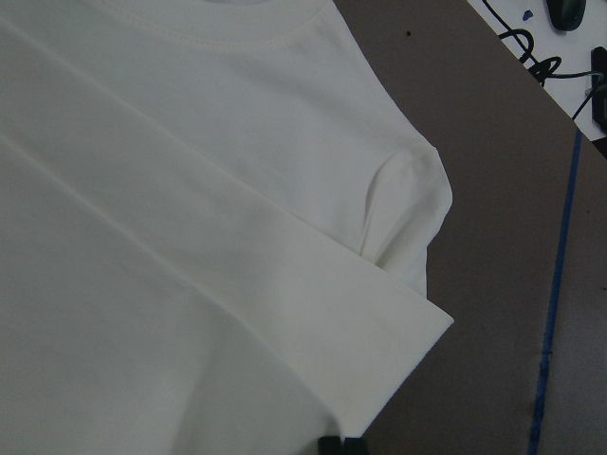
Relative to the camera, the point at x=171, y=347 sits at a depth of 18.0 centimetres.
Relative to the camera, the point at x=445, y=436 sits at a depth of 26.2 centimetres.
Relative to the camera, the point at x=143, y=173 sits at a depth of 19.0 centimetres.
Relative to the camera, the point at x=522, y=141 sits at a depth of 36.4 centimetres.
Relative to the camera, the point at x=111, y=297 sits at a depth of 17.4 centimetres.
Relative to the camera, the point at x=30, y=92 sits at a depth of 17.2 centimetres.
